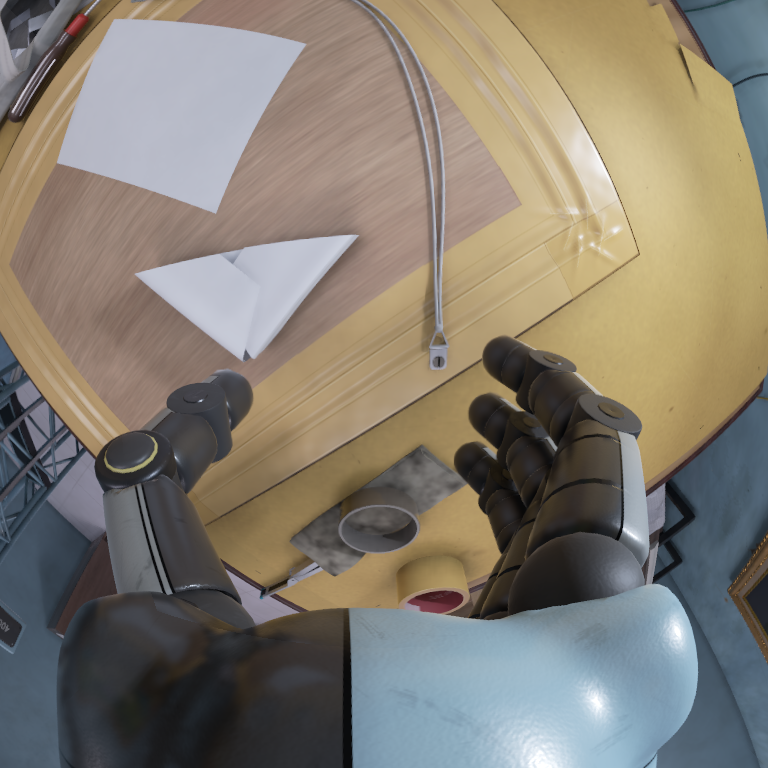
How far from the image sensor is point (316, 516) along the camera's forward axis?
13.18 inches

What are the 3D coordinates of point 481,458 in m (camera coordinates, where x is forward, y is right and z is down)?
(0.163, 0.050, 0.038)

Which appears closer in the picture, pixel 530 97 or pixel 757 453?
pixel 530 97

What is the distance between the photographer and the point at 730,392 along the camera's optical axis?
297 mm

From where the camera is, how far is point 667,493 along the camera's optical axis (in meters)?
0.941

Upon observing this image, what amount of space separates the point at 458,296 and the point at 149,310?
0.225 metres

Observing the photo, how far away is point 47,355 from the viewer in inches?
8.22

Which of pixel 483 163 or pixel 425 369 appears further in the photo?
pixel 425 369

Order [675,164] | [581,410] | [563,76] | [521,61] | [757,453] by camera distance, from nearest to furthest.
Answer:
[581,410], [521,61], [563,76], [675,164], [757,453]

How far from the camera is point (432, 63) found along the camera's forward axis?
0.141m

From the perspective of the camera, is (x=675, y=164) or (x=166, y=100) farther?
(x=675, y=164)

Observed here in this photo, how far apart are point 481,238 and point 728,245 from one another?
12.81 inches

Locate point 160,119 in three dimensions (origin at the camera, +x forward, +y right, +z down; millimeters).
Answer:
(142, -153, -181)

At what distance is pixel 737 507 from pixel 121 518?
1.219 m

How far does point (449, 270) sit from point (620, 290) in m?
0.167

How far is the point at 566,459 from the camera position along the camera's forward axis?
0.234 feet

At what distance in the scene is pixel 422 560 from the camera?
0.374 meters

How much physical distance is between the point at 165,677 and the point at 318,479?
11.65 inches

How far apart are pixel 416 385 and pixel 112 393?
268mm

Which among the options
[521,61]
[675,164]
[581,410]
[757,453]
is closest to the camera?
[581,410]

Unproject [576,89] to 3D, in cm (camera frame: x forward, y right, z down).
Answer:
(15.7, 14.9, -22.8)

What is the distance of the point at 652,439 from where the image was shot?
31.8 cm

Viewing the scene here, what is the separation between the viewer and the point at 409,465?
0.299 m
